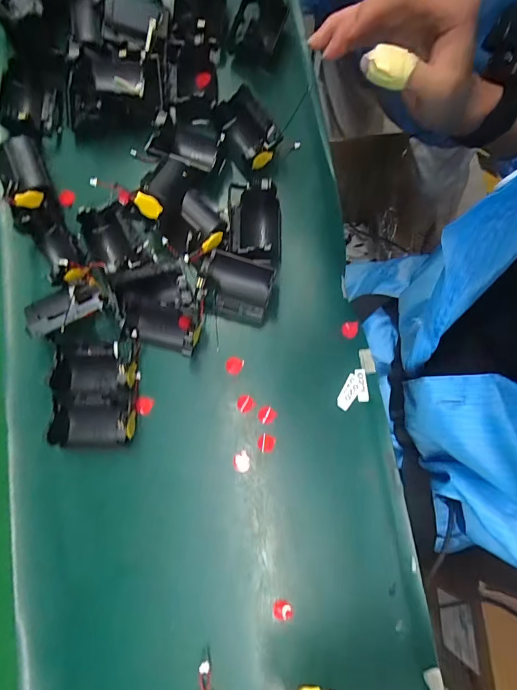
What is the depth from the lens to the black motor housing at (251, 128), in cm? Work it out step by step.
Edge pixels: (222, 100), (269, 163)
Real size across the view: about 8.2 cm
Size in pixels = sqrt((269 - 222)^2 + (163 - 100)^2) = 79 px
Focal length: about 390 px
Distance = focal length * real size / size in pixels = 390 * 8.2 / 79 = 40.5 cm
